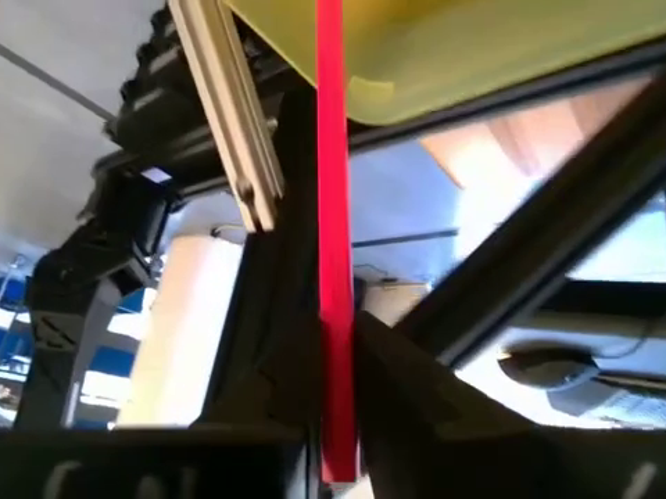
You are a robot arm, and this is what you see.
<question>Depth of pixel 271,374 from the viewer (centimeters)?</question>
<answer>7.0 centimeters</answer>
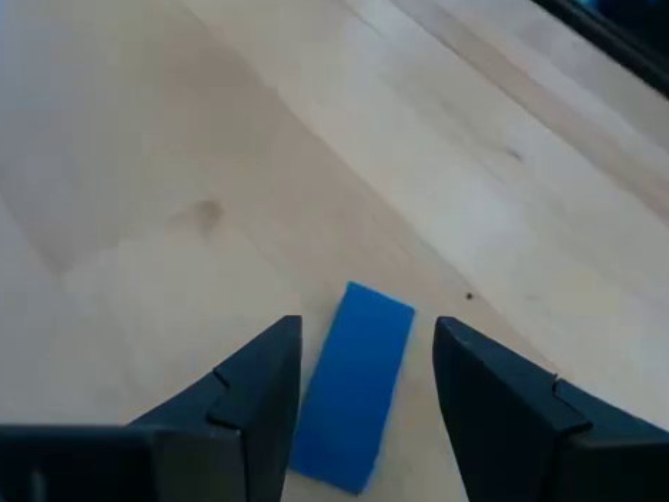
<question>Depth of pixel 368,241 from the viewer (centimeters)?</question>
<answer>14.6 centimeters</answer>
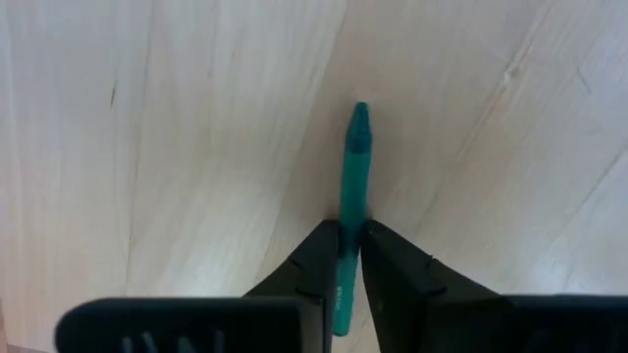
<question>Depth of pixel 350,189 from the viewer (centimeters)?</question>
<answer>9.0 centimeters</answer>
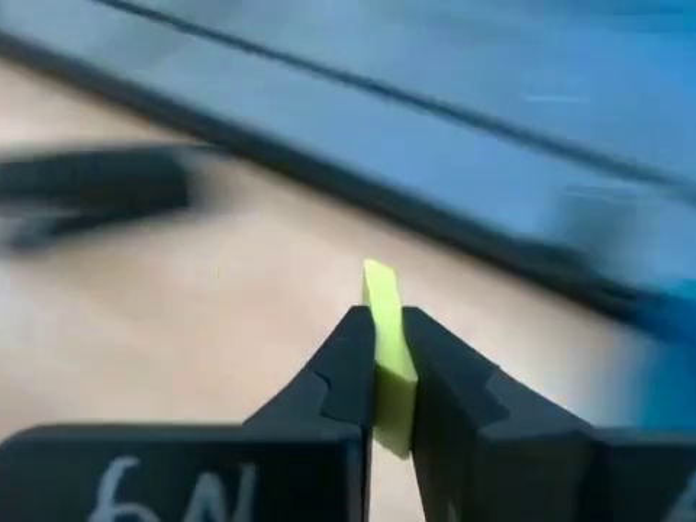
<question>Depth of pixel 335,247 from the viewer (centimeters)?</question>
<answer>31.8 centimeters</answer>
